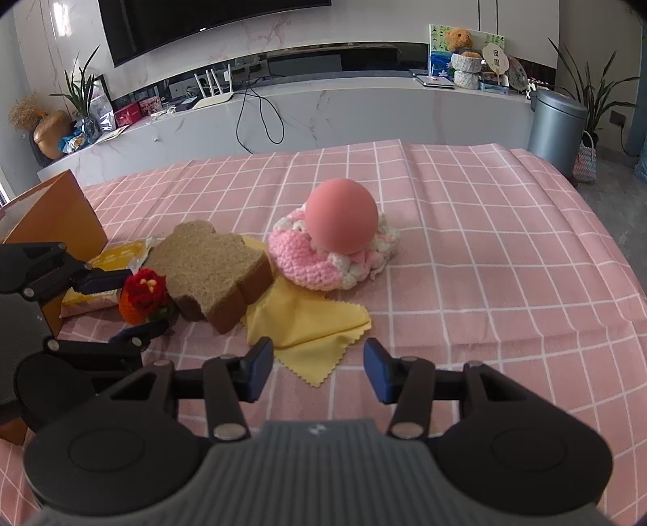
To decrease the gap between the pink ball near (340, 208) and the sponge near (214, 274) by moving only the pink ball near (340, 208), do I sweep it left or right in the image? Left.
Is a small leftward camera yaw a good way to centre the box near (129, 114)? Yes.
